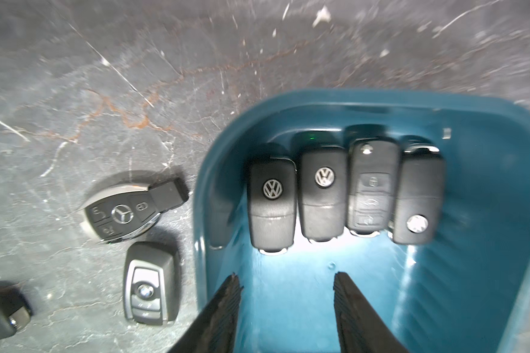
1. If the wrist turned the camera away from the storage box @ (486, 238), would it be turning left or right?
left
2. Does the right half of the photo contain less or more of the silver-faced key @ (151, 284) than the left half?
less
